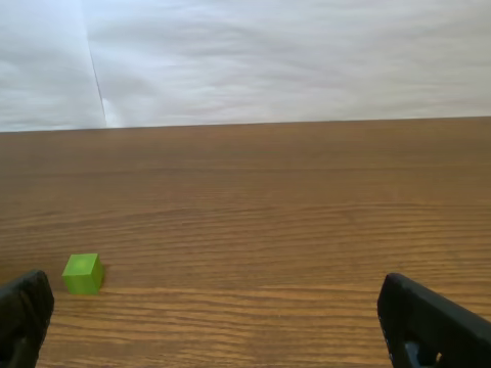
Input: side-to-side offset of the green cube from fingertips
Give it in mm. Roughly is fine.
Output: Probably 123 millimetres to the left.
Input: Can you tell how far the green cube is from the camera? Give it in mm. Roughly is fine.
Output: Looks like 309 millimetres.
